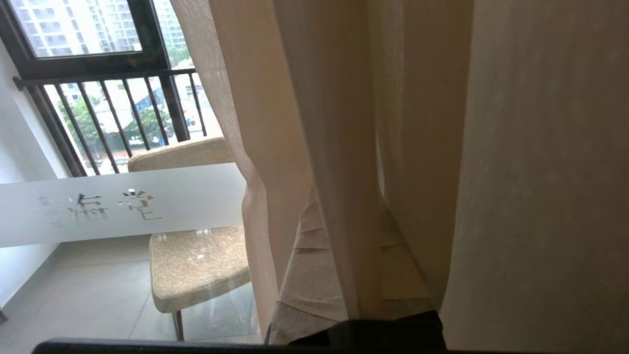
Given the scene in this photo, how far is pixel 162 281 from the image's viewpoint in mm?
1314

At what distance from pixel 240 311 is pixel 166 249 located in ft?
1.602

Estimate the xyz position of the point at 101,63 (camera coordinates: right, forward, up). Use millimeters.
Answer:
(-1188, 1734, 653)

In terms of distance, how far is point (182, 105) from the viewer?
1.896 m

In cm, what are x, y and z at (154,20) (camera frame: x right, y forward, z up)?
(-86.3, 166.6, 85.4)

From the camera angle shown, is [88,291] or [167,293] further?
[88,291]

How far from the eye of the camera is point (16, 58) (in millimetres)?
1683

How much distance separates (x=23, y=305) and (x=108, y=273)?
42.7 cm

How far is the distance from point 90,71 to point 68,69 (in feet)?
0.382

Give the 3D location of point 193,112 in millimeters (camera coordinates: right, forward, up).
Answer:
(-747, 1926, 422)

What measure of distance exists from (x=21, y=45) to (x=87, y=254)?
126.3 cm

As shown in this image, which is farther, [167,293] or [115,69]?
[115,69]

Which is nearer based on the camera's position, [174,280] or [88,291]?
[174,280]

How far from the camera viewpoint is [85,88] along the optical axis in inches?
70.40

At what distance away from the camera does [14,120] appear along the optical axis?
5.756 feet

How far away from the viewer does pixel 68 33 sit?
1671 mm

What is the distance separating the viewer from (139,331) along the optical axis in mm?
1581

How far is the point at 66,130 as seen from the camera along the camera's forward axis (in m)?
1.929

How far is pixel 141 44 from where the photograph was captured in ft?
5.637

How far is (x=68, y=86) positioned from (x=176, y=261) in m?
1.240

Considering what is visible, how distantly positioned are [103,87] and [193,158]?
74.1cm
